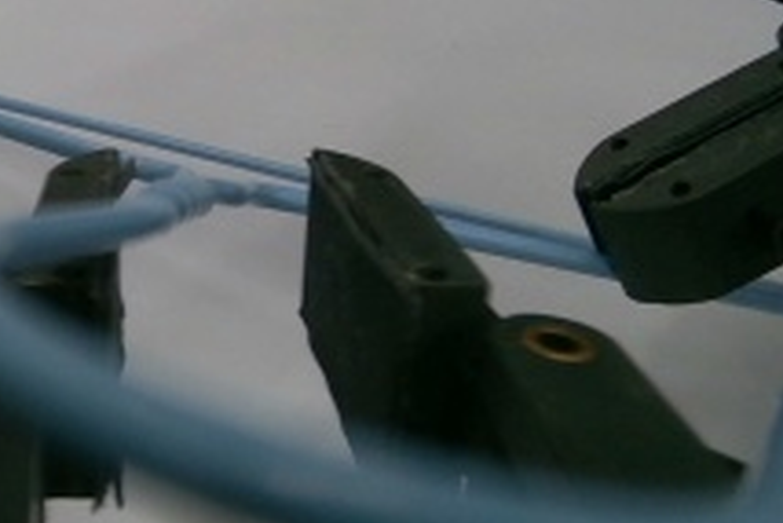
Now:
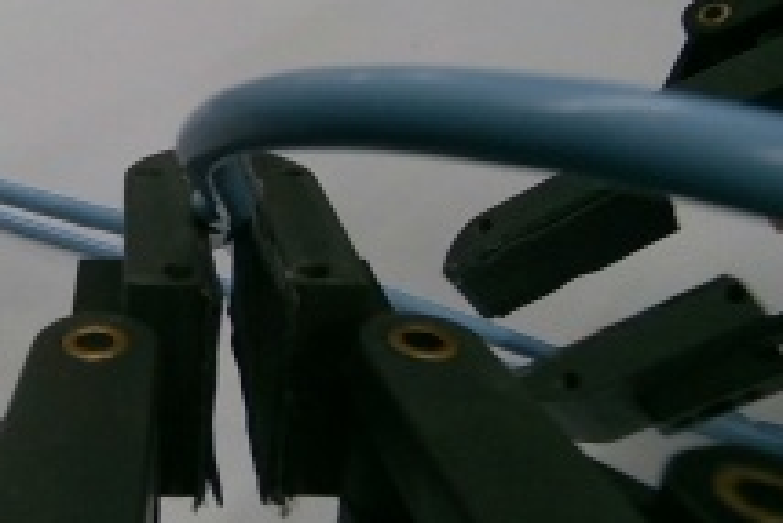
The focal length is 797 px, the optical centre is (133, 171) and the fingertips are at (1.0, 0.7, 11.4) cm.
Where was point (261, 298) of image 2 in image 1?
[372, 298]
